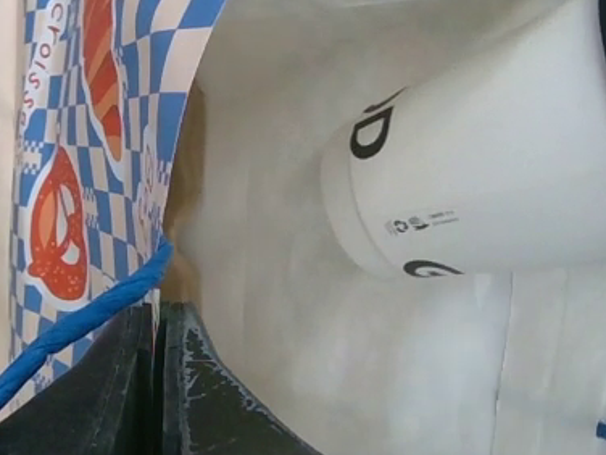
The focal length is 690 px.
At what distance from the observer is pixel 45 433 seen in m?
0.08

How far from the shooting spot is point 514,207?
0.21 metres

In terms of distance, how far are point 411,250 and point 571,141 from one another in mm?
73

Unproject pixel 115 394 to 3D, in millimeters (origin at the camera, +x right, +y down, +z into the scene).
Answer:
(-25, 22, 91)

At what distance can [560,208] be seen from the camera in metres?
0.20

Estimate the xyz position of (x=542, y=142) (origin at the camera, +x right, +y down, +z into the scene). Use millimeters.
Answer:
(63, -23, 196)

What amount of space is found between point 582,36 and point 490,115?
31 mm

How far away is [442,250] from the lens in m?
0.24

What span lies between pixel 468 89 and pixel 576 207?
0.153 ft

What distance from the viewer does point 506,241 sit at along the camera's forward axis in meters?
0.22

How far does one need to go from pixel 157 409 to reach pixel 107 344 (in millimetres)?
17

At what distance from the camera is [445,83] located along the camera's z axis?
0.23m

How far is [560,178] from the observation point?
19.6 cm

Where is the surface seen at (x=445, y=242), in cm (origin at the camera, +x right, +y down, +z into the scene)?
(4.5, 0.5, 23.5)

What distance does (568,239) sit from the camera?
0.679 ft

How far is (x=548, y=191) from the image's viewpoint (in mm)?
200
